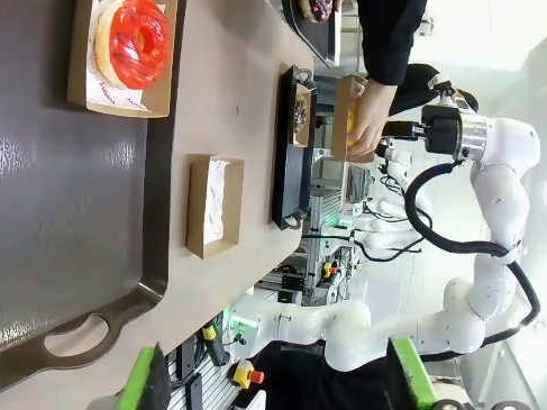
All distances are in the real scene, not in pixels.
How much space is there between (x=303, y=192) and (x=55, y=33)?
0.917 metres

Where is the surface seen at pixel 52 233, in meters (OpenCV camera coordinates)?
(-0.190, 0.023, 0.313)

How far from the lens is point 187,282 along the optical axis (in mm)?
570

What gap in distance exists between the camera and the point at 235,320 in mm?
1115

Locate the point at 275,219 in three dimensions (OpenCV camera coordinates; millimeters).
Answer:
(5, 33, 933)

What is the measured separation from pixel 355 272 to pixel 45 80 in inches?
131.27

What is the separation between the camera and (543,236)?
3.101 metres

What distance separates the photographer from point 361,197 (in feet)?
9.849

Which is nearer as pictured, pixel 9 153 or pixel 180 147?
pixel 9 153

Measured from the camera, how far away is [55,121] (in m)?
0.306

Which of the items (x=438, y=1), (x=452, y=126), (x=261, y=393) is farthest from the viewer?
(x=438, y=1)

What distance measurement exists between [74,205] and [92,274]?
0.249 feet

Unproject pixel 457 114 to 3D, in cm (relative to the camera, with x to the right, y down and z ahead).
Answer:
(32.3, -16.2, 65.5)

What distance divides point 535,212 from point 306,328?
326.3 cm

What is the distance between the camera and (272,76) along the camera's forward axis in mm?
840

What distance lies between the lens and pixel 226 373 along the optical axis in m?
1.152

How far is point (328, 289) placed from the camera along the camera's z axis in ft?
9.369

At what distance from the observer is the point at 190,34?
0.506 m

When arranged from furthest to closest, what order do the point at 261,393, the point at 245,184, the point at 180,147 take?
the point at 261,393
the point at 245,184
the point at 180,147

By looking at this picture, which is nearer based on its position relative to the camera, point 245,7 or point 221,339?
point 245,7

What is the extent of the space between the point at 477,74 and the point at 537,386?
10.843 ft

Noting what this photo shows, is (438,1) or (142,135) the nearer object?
(142,135)

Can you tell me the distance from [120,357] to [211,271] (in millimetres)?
249
